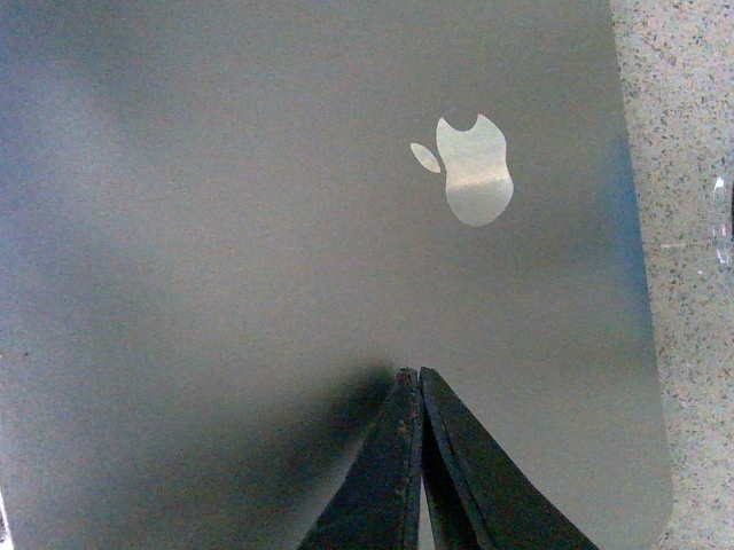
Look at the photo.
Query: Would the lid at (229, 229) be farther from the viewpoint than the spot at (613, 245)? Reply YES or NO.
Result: NO.
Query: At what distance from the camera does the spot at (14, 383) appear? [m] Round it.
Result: 0.07 m from the camera.
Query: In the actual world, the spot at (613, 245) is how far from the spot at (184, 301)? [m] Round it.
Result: It comes to 0.17 m.
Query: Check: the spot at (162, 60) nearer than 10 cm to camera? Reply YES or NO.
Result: YES.
